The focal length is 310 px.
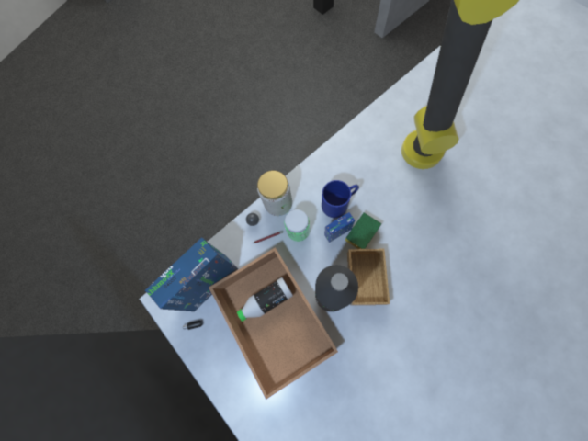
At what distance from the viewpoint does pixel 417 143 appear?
90.7cm

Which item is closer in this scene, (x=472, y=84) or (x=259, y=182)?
(x=259, y=182)

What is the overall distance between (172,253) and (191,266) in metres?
1.031

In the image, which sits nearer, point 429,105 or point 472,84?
point 429,105

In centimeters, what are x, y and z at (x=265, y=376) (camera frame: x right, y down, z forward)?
(-7.4, 40.0, 80.4)

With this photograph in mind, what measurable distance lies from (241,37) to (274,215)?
5.504 feet

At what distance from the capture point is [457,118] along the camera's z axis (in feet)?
3.284

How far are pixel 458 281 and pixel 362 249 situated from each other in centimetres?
27.7

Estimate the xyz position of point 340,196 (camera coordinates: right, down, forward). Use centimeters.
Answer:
(14.0, -7.3, 94.2)

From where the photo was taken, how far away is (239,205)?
1.702 meters

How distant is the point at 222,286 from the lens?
0.846 m

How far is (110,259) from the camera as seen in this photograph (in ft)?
5.425

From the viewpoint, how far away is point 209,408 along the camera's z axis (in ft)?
3.617

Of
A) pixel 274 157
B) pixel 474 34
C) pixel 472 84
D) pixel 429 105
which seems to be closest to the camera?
pixel 474 34

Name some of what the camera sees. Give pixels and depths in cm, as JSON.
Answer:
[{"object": "bottle", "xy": [265, 300], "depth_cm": 80.6}, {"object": "jar", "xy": [275, 193], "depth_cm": 80.9}, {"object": "box", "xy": [339, 227], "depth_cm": 82.5}, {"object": "sponge", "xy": [363, 231], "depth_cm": 87.7}]

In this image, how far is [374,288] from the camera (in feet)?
2.802

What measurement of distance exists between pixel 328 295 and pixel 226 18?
7.261 ft

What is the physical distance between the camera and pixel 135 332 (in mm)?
1063
